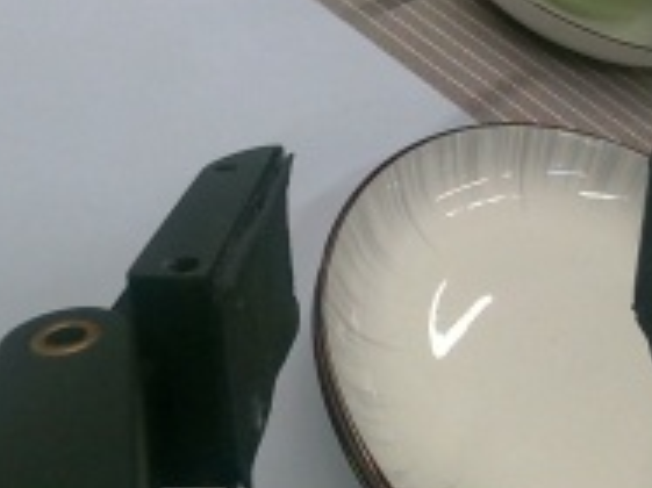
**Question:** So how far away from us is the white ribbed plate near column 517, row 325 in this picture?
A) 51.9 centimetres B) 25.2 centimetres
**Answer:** B

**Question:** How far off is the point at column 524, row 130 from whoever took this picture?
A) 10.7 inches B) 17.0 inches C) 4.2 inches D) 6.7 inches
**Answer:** A

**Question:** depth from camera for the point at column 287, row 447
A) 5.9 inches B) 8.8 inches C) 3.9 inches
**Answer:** B

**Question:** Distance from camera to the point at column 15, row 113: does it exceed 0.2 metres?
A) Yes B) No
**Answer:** A

